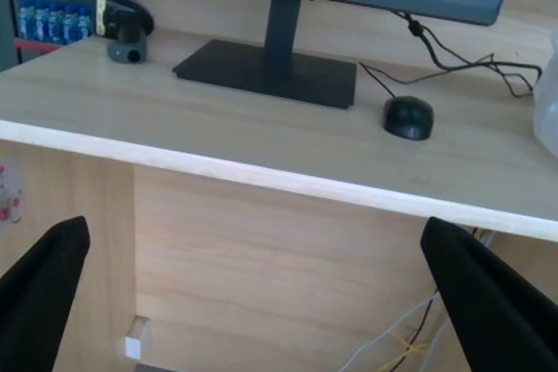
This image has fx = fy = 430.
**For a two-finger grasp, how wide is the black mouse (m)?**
0.049

